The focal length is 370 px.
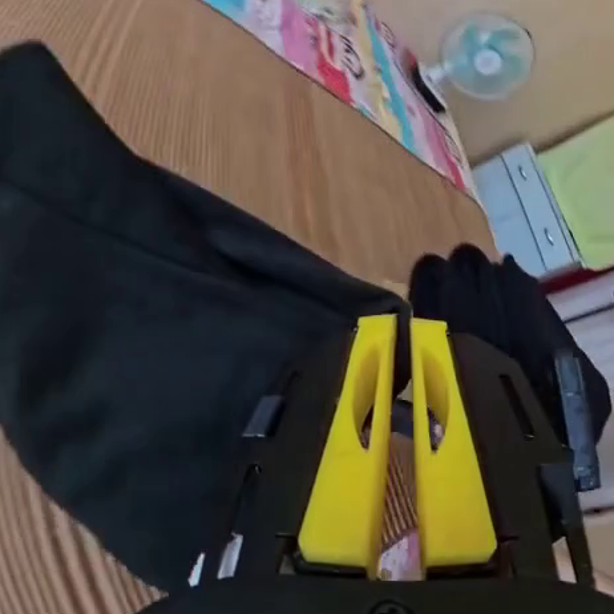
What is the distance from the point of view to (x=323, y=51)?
0.870 m

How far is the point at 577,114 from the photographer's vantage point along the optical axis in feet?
6.135

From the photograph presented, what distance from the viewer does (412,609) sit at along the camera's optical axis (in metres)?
0.044

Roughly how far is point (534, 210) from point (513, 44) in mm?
1205

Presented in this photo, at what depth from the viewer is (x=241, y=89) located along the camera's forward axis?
0.563 metres

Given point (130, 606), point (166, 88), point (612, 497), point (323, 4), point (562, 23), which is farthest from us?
point (612, 497)

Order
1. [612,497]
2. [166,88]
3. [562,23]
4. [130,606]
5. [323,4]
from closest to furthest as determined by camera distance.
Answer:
[130,606], [166,88], [323,4], [562,23], [612,497]

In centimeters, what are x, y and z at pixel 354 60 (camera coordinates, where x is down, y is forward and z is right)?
(-72.8, 97.7, 9.9)

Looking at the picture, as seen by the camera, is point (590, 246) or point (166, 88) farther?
point (590, 246)

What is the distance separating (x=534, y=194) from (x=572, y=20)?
112.2cm

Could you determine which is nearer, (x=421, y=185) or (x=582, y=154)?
(x=421, y=185)

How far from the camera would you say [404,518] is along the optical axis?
0.465 metres

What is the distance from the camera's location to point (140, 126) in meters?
0.403

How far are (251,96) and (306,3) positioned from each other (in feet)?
1.925

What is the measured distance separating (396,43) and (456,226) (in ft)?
3.260

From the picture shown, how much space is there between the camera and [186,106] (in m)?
0.467

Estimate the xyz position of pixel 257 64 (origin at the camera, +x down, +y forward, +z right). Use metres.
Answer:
(-0.440, 0.619, -0.114)

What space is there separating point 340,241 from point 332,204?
7.5cm

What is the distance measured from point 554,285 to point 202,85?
2.477 m

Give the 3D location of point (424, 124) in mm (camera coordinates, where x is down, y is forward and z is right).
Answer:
(-678, 1240, 398)

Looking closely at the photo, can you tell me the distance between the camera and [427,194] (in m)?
1.009

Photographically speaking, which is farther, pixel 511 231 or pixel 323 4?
pixel 511 231

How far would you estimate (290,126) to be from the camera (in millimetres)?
635
